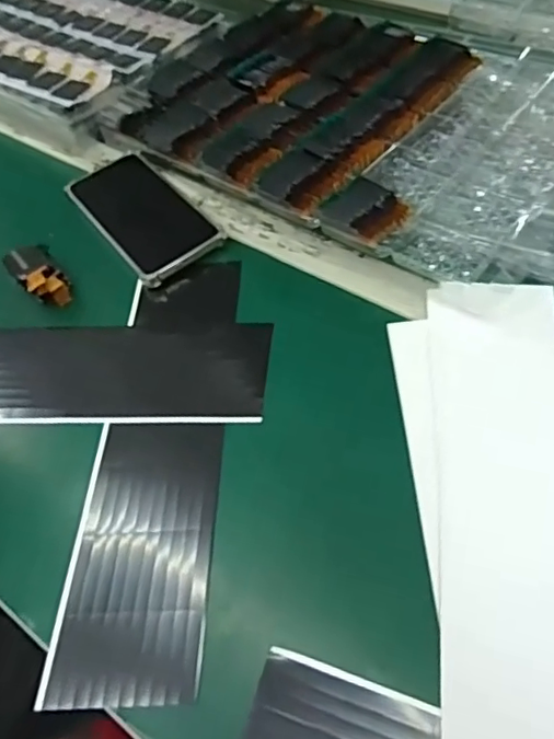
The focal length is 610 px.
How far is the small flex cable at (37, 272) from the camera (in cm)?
49.2
